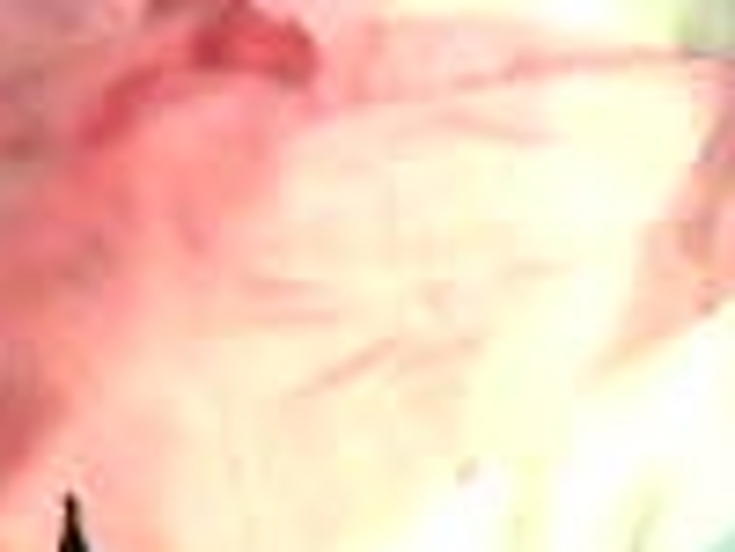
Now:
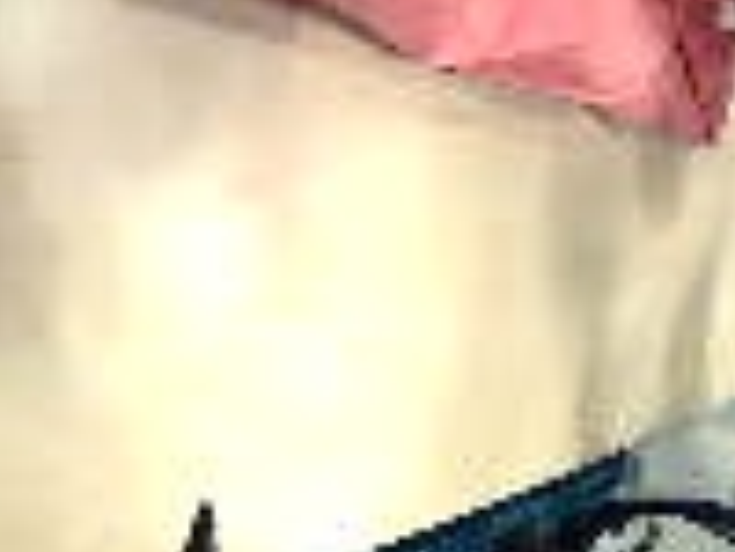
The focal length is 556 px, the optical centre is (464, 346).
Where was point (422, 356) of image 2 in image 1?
out of view
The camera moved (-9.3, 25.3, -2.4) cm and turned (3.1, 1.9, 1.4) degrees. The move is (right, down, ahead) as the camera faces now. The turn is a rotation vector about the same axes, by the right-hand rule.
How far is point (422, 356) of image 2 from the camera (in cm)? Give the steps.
Same point in image 1: out of view, so can't triangulate
Depth ≈ 28.2 cm
